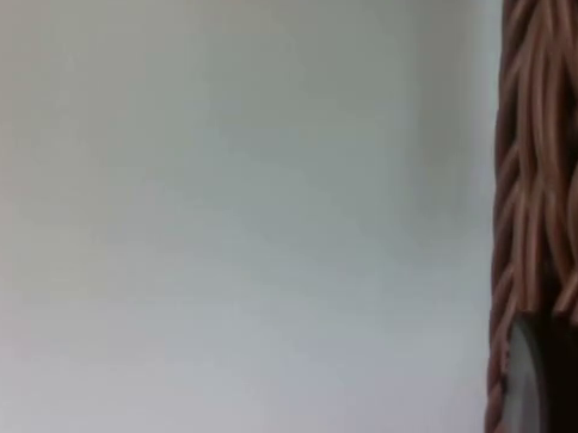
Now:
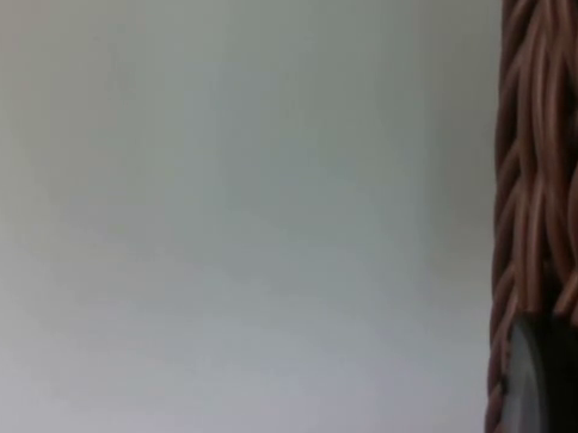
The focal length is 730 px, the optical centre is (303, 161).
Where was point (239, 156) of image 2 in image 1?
[141, 277]
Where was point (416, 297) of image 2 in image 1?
[335, 382]
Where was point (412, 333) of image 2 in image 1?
[334, 417]
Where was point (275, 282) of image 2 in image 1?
[189, 391]
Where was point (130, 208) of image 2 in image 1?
[33, 344]
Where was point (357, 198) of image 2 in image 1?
[267, 298]
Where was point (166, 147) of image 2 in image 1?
[64, 280]
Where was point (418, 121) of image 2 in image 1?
[324, 214]
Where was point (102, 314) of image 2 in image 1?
out of view
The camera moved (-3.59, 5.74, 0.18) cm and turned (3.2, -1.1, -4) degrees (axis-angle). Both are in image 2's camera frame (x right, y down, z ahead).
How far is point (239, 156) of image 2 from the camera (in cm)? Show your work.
In image 1: (141, 277)
Lens distortion: small
Without the rotation = (141, 277) rotated by (-3.2, 1.1, 4) degrees = (145, 307)
Parallax in y = 307 − 156 = 151 px
Pixels from centre = 307 − 161 = 146 px
Depth = (focal length × move down − pixels from centre × move ahead) / parallax = (730 × 5.74 − 146 × 0.18) / 151 = (4190.2 − 26.28) / 151 = 4163.92 / 151 = 27.6 cm
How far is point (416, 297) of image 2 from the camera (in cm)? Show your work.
In image 1: (335, 382)
Lens distortion: small
Without the rotation = (335, 382) rotated by (-3.2, 1.1, 4) degrees = (333, 430)
Parallax in y = 430 − 297 = 133 px
Pixels from centre = 430 − 161 = 269 px
Depth = (focal length × move down − pixels from centre × move ahead) / parallax = (730 × 5.74 − 269 × 0.18) / 133 = (4190.2 − 48.42) / 133 = 4141.78 / 133 = 31.1 cm
